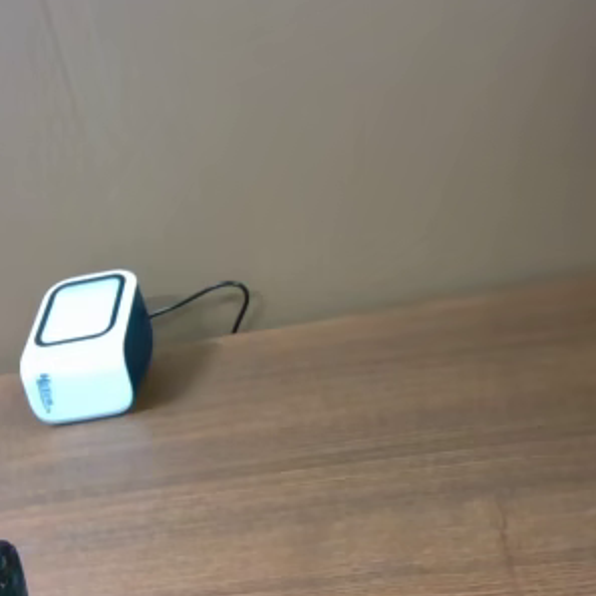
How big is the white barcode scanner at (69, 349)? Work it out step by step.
Actual size ~ 10.7 cm
Edge pixels: (20, 358), (150, 336)
Apparent size = sqrt((150 - 20)**2 + (358 - 336)**2) = 132 px
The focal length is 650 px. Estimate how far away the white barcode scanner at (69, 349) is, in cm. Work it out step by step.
Distance = focal length * actual size / apparent size = 650 * 10.7 / 132 = 52.7 cm
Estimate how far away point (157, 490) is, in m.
0.439
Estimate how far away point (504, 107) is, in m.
0.564
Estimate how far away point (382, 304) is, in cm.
64.7
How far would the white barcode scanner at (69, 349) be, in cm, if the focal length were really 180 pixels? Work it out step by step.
Distance = focal length * actual size / apparent size = 180 * 10.7 / 132 = 14.6 cm
